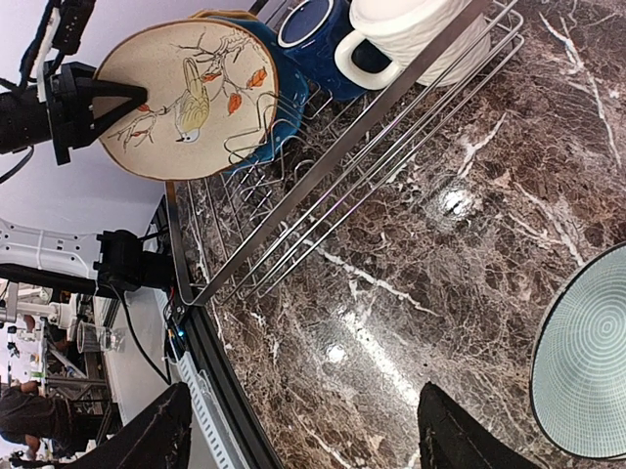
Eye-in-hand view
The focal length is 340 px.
If the blue plate at pixel (291, 82) were pushed to the cream ribbed mug at pixel (401, 26), would it move closer to the viewer or farther from the viewer? -> closer
depth check: moving the cream ribbed mug at pixel (401, 26) to the cream floral plate at pixel (207, 72), does it go closer to the camera or farther from it? -> farther
Seen from the wrist camera, is moving the cream ribbed mug at pixel (401, 26) toward the cream floral plate at pixel (207, 72) a move to the right or to the left? -> left
I need the cream ribbed mug at pixel (401, 26) at the blue plate at pixel (291, 82). Do I move it left or right in the picture? -> left
